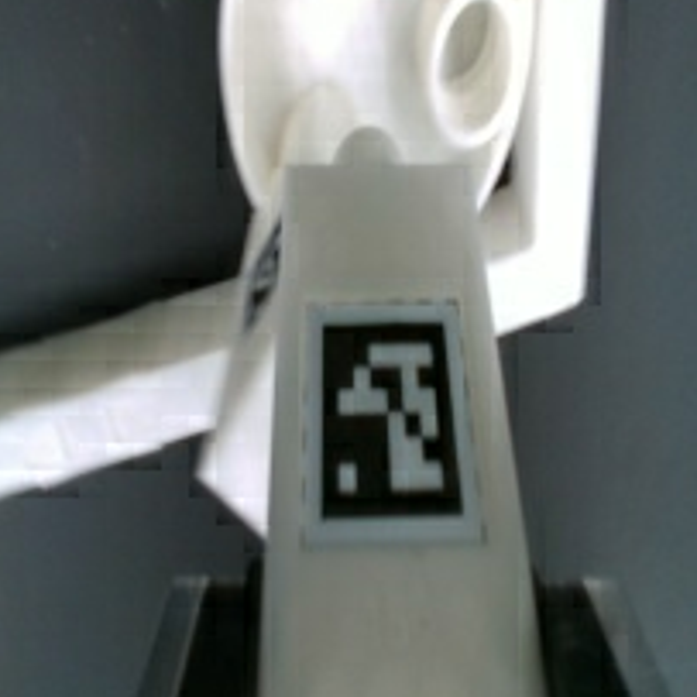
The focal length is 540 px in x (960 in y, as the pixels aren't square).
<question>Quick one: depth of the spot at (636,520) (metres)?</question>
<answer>0.300 m</answer>
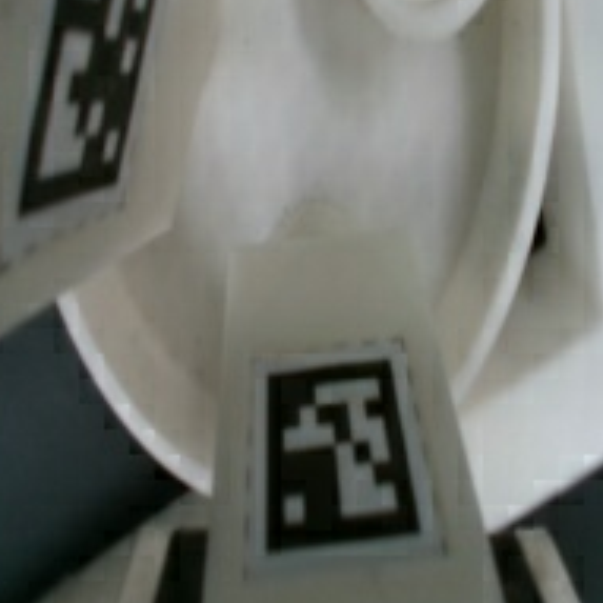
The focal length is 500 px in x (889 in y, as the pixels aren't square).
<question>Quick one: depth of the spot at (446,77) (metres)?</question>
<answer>0.112 m</answer>
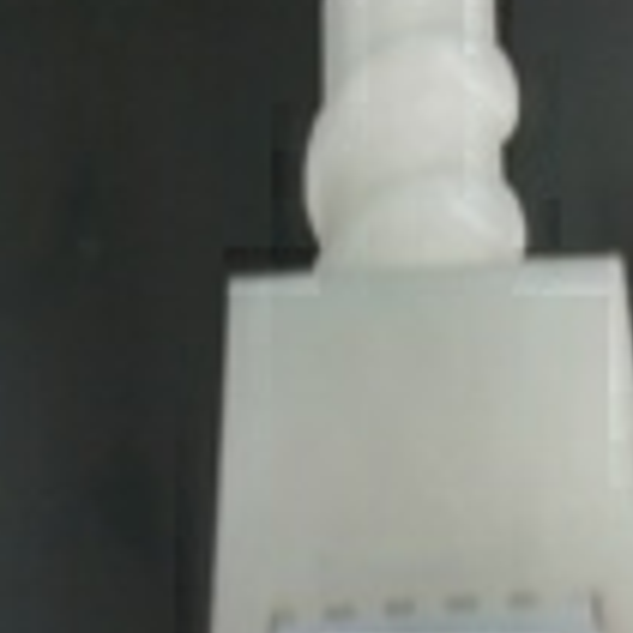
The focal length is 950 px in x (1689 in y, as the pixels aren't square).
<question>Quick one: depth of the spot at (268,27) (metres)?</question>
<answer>0.192 m</answer>
